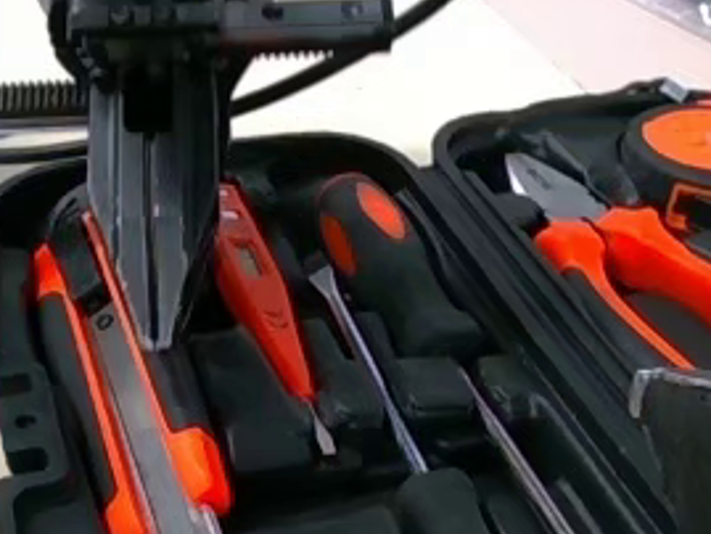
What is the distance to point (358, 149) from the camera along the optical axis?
1.181ft

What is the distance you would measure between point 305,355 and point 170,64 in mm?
81

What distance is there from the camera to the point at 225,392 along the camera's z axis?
25.7cm

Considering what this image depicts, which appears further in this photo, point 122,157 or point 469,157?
point 469,157

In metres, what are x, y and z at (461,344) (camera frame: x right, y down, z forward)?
(0.028, 0.021, 0.282)

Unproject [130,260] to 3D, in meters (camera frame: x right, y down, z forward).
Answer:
(-0.054, -0.002, 0.251)

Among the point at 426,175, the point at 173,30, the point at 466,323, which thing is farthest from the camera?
the point at 426,175

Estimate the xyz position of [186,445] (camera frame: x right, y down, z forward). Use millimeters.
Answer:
(-38, 40, 234)

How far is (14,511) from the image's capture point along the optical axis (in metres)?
0.213

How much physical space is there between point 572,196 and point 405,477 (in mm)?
133

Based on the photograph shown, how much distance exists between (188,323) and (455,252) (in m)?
0.086

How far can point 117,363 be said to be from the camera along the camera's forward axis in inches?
10.18

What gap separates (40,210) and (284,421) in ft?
0.381

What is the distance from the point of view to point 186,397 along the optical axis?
0.815ft

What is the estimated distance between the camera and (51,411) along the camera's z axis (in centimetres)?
24.0

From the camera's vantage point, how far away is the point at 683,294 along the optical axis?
307 mm

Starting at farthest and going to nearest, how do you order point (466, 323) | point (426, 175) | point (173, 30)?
1. point (426, 175)
2. point (466, 323)
3. point (173, 30)

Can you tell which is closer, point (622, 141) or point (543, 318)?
point (543, 318)

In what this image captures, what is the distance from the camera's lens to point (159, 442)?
23.8cm

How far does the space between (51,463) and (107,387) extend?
32 mm

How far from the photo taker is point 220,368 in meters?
0.263
